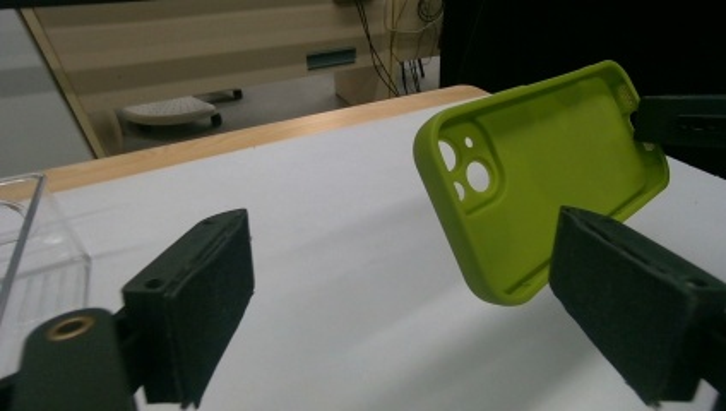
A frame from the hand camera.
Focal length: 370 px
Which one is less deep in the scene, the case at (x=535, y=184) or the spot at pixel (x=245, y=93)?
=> The case at (x=535, y=184)
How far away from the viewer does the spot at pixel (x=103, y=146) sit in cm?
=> 131.4 centimetres
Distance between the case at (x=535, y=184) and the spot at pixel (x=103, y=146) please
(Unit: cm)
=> 153.9 centimetres
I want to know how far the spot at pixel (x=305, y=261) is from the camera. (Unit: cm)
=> 28.2 centimetres
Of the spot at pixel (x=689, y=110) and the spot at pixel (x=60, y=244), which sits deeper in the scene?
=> The spot at pixel (x=60, y=244)
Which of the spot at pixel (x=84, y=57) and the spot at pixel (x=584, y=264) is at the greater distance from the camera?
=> The spot at pixel (x=84, y=57)
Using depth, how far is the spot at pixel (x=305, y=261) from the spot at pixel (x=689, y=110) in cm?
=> 24.6 centimetres
